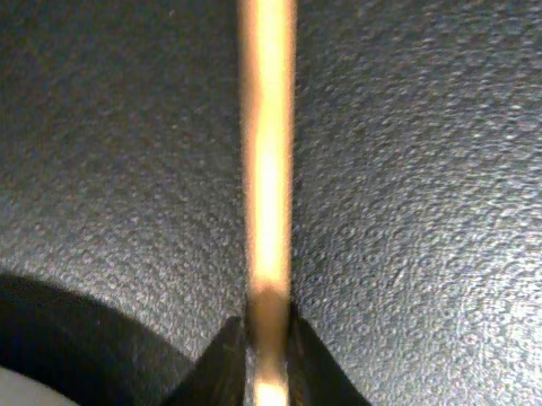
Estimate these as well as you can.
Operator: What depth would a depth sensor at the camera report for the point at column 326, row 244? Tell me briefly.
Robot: Close to 9.3 cm.
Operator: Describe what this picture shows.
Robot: A thin, light brown stick that looks like wood runs down the middle of the photo over a dark, bumpy surface, with a blurry dark shape at the bottom and something pale in the lower left corner.
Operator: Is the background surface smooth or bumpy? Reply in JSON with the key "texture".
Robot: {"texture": "bumpy"}
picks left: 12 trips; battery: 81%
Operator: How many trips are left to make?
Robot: There are 12 trips left.
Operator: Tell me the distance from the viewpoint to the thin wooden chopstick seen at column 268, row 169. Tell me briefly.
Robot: Maybe 8.2 cm.
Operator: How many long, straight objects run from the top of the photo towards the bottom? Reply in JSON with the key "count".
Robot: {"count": 1}
